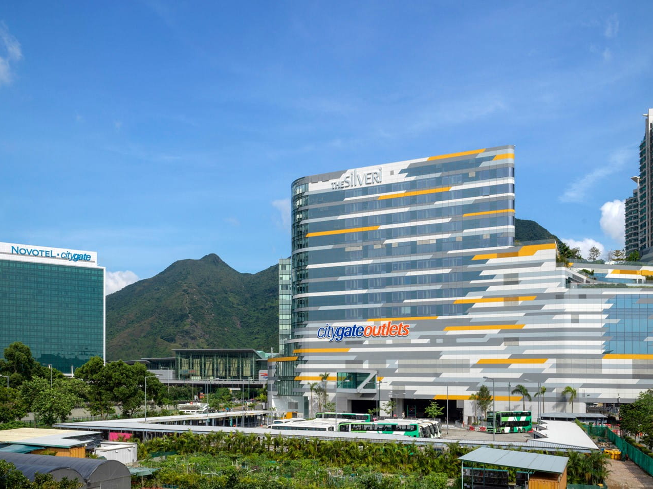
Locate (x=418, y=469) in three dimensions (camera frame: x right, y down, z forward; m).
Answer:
(8.68, 21.35, 62.26)

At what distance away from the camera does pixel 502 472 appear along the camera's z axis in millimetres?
52396

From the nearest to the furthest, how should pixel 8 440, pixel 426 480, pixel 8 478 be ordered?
1. pixel 8 478
2. pixel 426 480
3. pixel 8 440

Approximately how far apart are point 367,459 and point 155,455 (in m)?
25.5

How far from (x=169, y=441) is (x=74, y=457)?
19.9 metres

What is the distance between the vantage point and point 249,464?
213 ft

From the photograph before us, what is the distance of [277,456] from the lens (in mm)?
71024

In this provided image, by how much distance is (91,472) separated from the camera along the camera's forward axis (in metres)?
50.1

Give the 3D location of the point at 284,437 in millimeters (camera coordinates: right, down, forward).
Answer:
(-4828, 22488, 76645)

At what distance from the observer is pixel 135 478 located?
58.5 m

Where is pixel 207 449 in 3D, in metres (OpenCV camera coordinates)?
(-13.72, 23.80, 76.36)

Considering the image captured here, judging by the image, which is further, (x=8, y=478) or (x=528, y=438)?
(x=528, y=438)

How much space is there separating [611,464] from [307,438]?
32.3m

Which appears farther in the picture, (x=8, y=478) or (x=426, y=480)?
(x=426, y=480)

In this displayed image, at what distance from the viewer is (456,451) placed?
64.0 meters

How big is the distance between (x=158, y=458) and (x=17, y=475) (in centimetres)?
2915

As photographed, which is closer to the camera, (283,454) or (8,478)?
(8,478)

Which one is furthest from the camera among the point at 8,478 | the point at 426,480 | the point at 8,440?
the point at 8,440

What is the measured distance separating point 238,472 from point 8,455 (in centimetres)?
1928

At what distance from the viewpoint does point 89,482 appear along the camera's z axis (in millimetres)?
50033

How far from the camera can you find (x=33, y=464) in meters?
51.6

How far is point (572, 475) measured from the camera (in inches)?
2282

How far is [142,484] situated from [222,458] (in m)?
11.7
